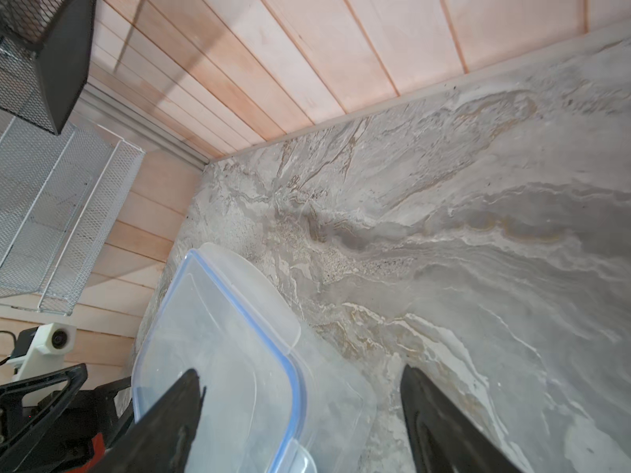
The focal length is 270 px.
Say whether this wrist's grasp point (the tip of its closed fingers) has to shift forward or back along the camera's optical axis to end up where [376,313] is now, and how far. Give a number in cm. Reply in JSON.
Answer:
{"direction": "forward", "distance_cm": 11.9}

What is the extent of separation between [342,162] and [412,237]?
130 mm

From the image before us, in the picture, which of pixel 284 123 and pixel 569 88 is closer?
pixel 569 88

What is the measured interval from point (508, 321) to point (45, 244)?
0.673 meters

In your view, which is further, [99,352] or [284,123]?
[99,352]

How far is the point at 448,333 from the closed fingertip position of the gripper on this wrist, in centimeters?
12.1

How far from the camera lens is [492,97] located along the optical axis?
0.211 m

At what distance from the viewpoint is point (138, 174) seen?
61.2 centimetres

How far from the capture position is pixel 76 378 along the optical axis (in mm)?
231

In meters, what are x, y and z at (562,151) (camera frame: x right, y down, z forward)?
(0.151, -0.049, 0.168)

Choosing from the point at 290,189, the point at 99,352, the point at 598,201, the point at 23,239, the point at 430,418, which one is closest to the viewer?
the point at 430,418

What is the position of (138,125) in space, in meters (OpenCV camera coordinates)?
(-0.405, -0.237, 0.584)

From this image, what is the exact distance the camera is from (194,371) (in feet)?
0.315

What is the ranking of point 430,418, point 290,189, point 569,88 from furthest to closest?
point 290,189 → point 569,88 → point 430,418

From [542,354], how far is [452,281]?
0.057 m

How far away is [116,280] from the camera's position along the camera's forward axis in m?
0.602

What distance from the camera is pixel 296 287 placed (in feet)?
0.942

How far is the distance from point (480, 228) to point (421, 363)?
9.4cm

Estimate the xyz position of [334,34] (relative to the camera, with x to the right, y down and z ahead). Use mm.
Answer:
(20, -208, 291)

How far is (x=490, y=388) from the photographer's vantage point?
6.04 inches

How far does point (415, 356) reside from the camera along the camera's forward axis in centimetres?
18.5

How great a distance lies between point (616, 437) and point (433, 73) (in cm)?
27.6

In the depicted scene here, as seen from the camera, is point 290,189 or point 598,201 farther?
point 290,189

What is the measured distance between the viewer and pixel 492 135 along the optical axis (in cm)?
20.1

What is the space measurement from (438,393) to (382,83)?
1.028ft

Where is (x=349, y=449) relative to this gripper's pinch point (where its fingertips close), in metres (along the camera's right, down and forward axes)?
(0.028, 0.094, 0.098)

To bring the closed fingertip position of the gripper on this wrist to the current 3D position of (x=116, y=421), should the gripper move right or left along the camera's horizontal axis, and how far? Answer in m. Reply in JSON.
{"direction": "left", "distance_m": 0.220}
